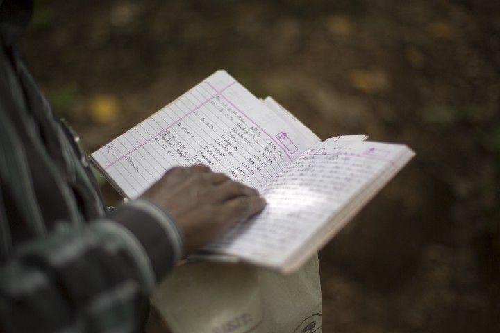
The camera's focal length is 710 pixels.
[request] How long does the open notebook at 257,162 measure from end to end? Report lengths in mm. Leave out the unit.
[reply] 336
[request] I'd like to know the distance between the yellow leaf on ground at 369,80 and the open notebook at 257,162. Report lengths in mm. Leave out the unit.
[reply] 797
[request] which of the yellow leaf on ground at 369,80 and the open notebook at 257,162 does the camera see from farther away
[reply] yellow leaf on ground
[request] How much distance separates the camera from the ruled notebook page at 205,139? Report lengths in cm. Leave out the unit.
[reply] 93.7
